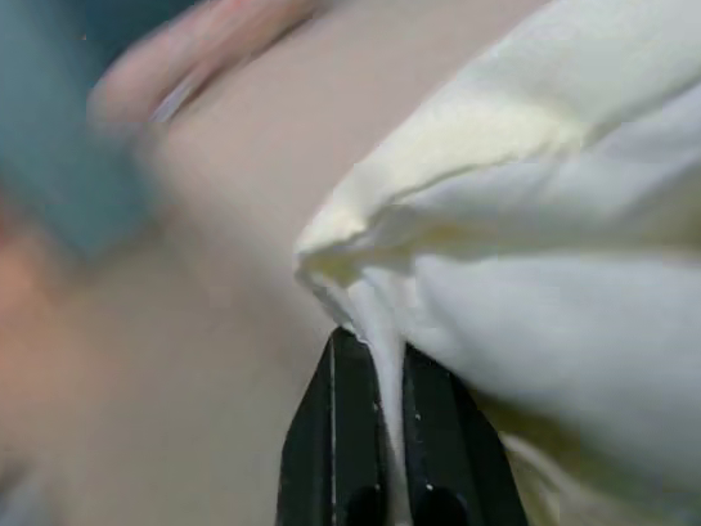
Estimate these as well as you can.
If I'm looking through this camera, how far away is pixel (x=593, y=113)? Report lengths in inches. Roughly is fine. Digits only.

3

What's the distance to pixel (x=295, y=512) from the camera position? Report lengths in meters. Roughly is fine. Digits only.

0.07

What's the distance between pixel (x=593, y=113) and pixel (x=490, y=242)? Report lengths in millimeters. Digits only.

22

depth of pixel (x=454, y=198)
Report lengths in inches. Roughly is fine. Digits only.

3

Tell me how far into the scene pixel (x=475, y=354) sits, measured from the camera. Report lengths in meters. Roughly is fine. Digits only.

0.08

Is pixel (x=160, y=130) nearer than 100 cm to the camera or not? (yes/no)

Yes.

